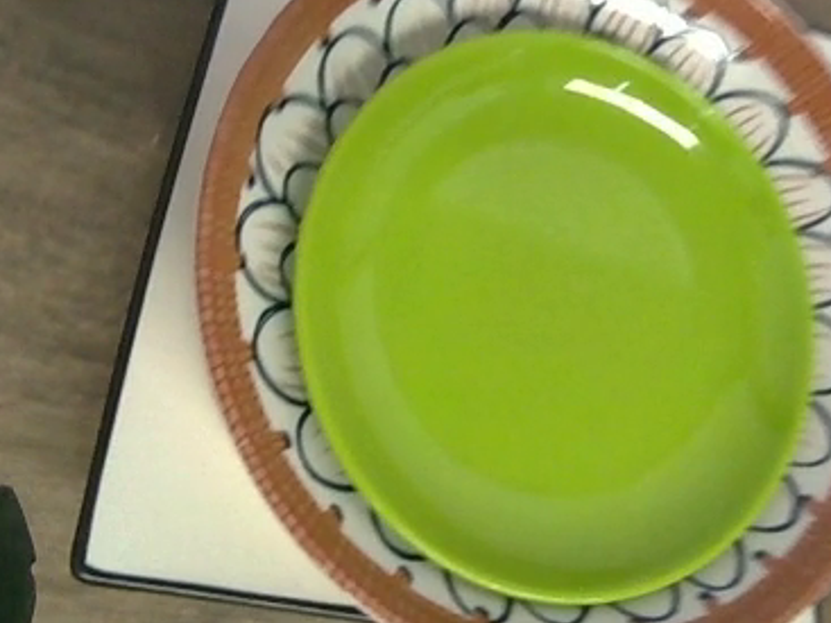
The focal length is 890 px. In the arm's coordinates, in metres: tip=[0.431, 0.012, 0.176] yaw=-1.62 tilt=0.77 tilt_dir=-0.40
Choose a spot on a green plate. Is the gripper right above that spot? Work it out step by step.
Green plate: at (553, 318)
Where the gripper would land: (287, 500)
Gap right in the picture ≈ 0.075 m
Gap up in the picture ≈ 0.046 m
Picture right, in the arm's axes = (cos(yaw), sin(yaw)) = (cos(-1.62), sin(-1.62)) = (-0.049, -0.999)
Picture up, in the arm's axes = (-sin(yaw), cos(yaw)) = (0.999, -0.049)
Move = gap right × picture right + gap up × picture up = 0.075 × (-0.049, -0.999) + 0.046 × (0.999, -0.049) = (0.042, -0.077) m
New position = tip + move = (0.431, 0.012) + (0.042, -0.077) = (0.473, -0.065) m
Length of the move = √(0.042² + (-0.077)²) = 0.088 m
Lined up (within 0.02 m)? 0.088 ≥ 0.02, so no
